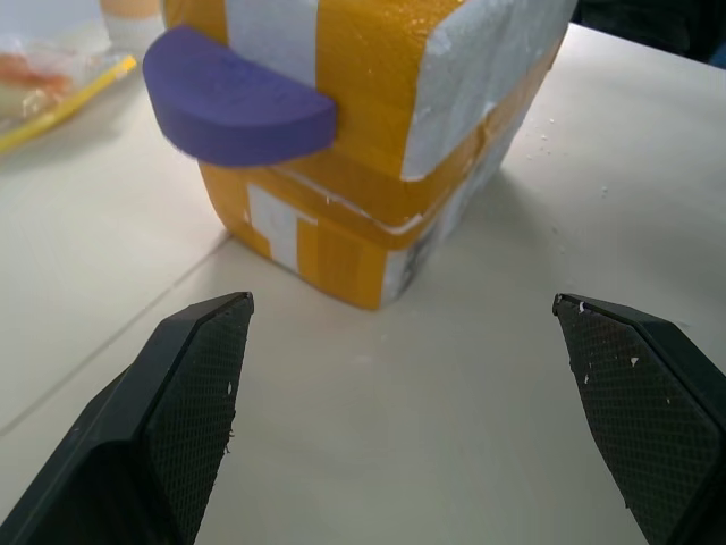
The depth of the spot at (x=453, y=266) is 34 cm.
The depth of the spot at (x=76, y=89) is 40 cm.
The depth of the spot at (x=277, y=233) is 29 cm.
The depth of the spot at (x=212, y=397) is 8 cm.
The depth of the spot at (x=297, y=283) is 32 cm.
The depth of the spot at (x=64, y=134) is 41 cm.
